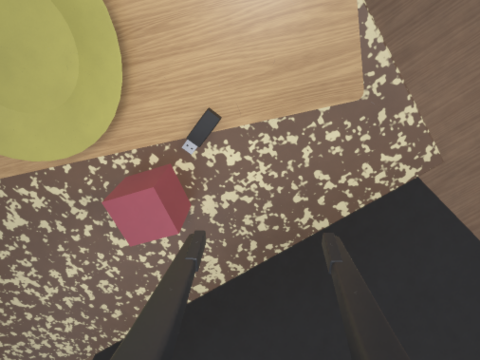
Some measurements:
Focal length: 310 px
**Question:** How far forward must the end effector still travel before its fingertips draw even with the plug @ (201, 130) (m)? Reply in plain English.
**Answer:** The remaining forward travel before the fingers are even with the plug @ (201, 130) is 0.157 metres.

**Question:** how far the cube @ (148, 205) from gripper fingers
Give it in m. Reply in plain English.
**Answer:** The cube @ (148, 205) sits 0.164 metres from the gripper's fingertips.

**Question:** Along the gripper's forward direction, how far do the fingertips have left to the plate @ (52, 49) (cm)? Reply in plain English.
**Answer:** To be level with the plate @ (52, 49), the gripper must still advance 16.2 centimetres.

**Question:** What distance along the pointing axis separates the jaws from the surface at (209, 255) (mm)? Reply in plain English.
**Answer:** The along-axis distance from the fingertips to the surface at (209, 255) works out to 167 millimetres.

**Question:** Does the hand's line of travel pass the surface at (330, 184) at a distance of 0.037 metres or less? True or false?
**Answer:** False

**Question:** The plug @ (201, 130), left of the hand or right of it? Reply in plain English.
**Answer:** Compared with the jaws, the plug @ (201, 130) is off to the left.

